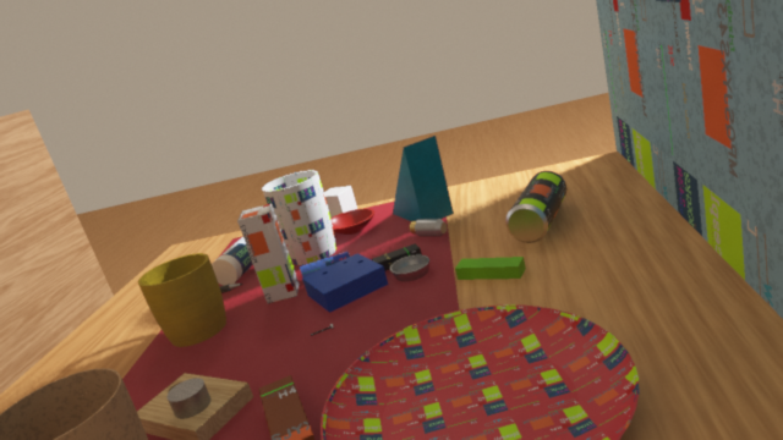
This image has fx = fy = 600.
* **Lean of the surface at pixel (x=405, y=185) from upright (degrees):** 0°
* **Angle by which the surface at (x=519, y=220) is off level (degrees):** 90°
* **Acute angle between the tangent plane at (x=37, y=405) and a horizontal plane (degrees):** 90°
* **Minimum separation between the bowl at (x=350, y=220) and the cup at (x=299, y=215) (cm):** 0.8 cm
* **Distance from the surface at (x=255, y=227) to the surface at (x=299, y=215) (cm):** 10.9 cm
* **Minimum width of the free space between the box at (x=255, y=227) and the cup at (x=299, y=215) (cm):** 5.8 cm
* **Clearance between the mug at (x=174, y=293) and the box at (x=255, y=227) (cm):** 4.7 cm
